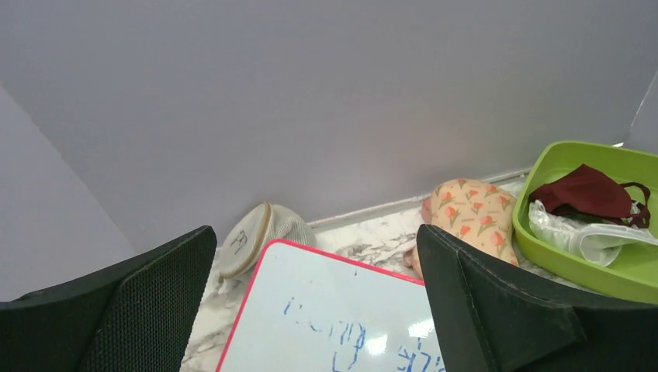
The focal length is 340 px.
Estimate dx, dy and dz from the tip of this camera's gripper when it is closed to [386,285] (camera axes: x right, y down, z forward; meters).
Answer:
(0.075, 0.101, 0.270)

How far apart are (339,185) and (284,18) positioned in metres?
0.34

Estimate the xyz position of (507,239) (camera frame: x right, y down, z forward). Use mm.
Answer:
(309, 88, 589)

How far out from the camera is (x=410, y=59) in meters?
0.59

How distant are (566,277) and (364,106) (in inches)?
18.10

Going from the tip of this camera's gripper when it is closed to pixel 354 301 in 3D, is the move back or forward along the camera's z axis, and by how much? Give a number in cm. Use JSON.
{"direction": "forward", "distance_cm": 27.4}

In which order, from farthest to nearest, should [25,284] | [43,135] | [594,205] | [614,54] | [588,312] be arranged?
[614,54] → [594,205] → [43,135] → [25,284] → [588,312]

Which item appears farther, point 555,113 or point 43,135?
point 555,113

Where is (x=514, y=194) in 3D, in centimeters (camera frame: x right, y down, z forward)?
(40.7, 1.1, 74.4)

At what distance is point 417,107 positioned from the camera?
65.3 cm

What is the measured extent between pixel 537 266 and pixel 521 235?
7.9 cm

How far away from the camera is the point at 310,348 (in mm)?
417

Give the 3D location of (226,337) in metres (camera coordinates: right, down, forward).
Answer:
(-0.182, 0.253, 0.574)

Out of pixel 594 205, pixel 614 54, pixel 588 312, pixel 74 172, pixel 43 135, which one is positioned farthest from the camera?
pixel 614 54

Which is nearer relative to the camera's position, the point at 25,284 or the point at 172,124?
the point at 25,284

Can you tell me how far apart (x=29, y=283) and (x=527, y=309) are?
0.56m

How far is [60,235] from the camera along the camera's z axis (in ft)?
1.62

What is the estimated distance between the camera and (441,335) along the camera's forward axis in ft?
0.39

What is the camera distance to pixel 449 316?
0.363ft

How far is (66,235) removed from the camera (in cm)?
50.5

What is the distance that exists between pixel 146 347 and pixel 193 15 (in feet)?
1.65

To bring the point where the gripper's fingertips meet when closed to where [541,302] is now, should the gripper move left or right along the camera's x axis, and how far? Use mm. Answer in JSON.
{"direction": "right", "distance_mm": 48}

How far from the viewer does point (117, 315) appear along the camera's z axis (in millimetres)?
80

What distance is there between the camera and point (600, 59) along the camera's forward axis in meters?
0.69

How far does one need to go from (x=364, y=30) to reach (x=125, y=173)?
0.48 m

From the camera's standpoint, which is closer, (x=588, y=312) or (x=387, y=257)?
(x=588, y=312)

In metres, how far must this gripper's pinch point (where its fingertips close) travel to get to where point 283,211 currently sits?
0.51
